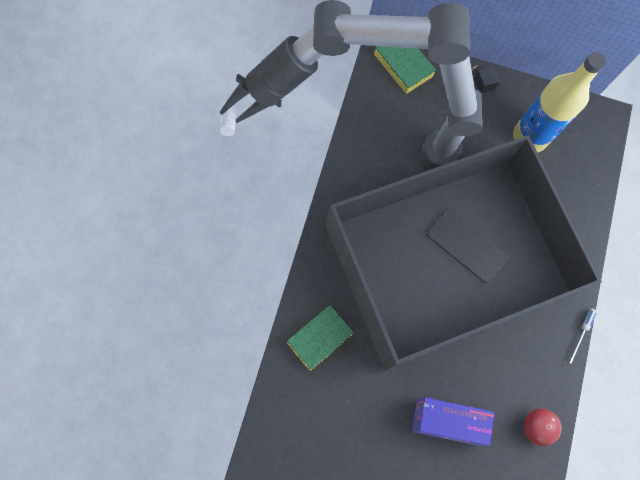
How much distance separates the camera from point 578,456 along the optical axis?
2.01m

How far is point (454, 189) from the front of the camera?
4.588ft

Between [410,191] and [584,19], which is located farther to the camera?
[584,19]

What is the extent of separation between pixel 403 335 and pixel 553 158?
0.49 metres

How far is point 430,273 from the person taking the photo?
4.421 ft

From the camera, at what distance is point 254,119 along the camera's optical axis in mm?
2227

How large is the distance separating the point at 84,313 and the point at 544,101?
1396mm

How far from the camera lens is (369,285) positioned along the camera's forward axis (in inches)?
52.46

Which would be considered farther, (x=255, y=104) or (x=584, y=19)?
(x=584, y=19)

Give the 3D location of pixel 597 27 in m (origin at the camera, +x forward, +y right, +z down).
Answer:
(1.523, 0.601, -0.460)

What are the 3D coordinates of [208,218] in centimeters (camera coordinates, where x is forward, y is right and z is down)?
(212.8, -33.7, -6.5)

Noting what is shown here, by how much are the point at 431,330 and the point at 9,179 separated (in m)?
1.44

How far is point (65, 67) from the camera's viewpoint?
2229 millimetres

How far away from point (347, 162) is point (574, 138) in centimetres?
47.7

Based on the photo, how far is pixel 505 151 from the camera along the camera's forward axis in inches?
52.55

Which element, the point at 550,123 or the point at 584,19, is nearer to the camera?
the point at 550,123

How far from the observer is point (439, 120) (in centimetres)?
144.1
